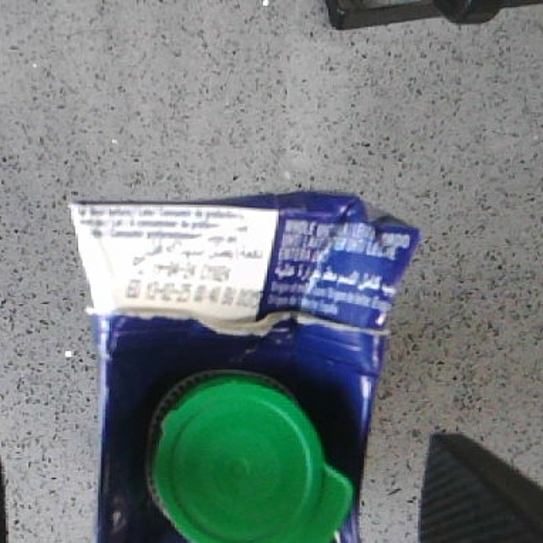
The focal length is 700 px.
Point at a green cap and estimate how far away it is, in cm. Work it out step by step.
Location: (242, 484)
Edge pixels: (162, 414), (335, 534)
Size in the image = sqrt((335 - 162)^2 + (534 - 414)^2) = 211 px
Actual size: about 3.8 cm
Depth = focal length * actual size / size in the image = 700 * 3.8 / 211 = 12.6 cm
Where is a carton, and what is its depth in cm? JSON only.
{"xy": [248, 319], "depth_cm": 13.8}
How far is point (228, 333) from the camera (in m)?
0.136
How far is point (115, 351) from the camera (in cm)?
13.0
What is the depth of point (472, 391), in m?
0.338
